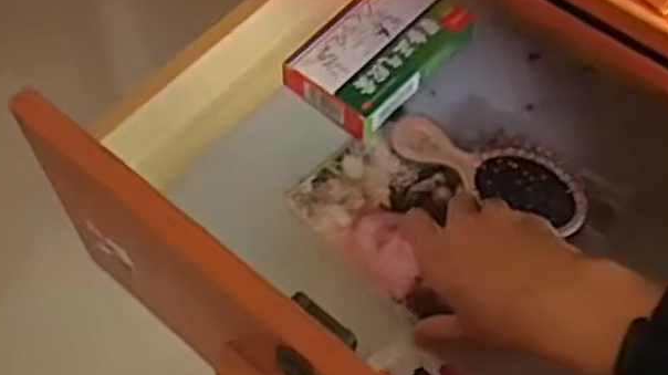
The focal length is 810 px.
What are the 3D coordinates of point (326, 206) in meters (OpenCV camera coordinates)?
(-0.005, 0.013, 0.541)

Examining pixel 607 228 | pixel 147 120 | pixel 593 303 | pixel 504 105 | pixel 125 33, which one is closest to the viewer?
pixel 593 303

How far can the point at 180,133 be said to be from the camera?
19.36 inches

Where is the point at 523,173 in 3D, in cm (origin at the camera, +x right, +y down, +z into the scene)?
(11.8, -0.9, 51.5)

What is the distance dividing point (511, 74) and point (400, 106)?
0.092 m

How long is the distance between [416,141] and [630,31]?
0.695 ft

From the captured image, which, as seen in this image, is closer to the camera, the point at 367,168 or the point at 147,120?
the point at 147,120

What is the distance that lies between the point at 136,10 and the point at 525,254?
144.2cm

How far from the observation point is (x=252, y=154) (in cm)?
95.4

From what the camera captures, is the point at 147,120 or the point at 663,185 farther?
the point at 663,185

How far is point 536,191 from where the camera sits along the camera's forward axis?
51.3cm

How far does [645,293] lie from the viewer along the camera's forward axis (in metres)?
0.366

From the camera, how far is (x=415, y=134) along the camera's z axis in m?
0.557

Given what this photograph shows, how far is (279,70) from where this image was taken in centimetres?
57.4

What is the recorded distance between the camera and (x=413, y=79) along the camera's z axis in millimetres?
571

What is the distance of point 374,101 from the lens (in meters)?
0.553

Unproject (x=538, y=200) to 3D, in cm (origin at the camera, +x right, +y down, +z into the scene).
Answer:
(12.7, 0.8, 51.1)

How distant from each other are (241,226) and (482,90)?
1.460ft

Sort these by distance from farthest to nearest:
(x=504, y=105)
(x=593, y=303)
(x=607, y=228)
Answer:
(x=504, y=105) → (x=607, y=228) → (x=593, y=303)

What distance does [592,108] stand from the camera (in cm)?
59.1

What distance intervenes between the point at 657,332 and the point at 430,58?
0.296 m

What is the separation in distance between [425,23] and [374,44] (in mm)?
39

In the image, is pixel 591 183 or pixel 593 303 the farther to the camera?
pixel 591 183
